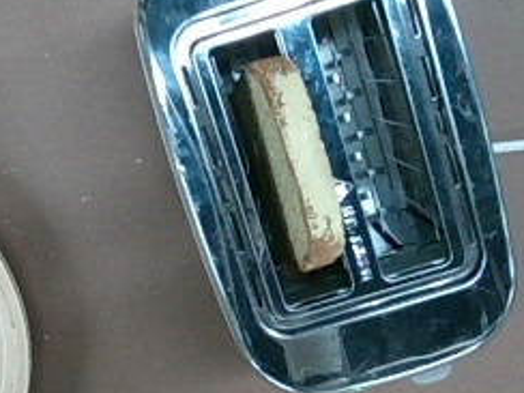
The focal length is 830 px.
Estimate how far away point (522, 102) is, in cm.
58.0
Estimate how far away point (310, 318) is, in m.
0.44
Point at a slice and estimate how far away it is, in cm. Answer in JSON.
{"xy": [273, 97], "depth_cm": 38.0}
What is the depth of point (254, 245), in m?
0.43
